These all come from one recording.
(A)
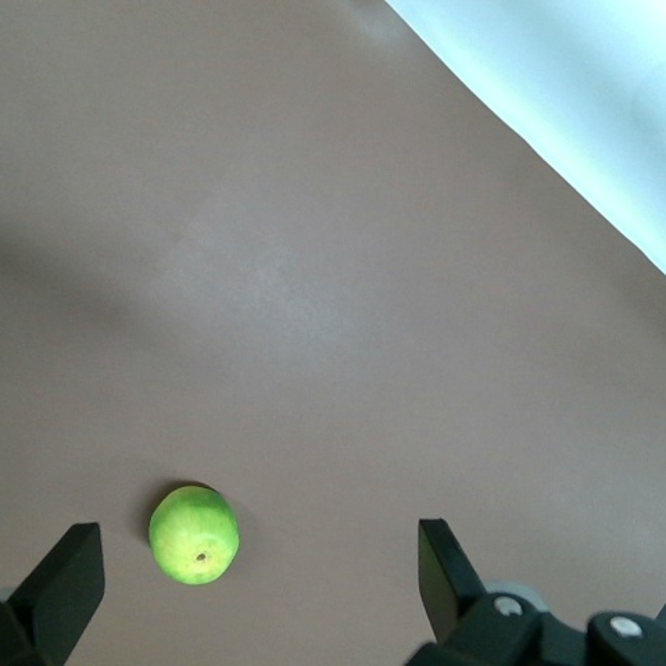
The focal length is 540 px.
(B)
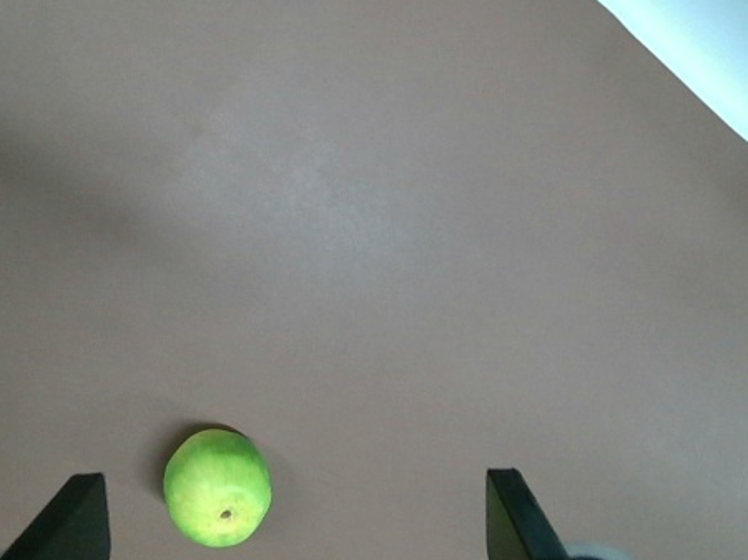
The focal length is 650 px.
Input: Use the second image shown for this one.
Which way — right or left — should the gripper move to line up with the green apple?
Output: left
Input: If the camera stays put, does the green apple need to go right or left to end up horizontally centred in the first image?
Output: right
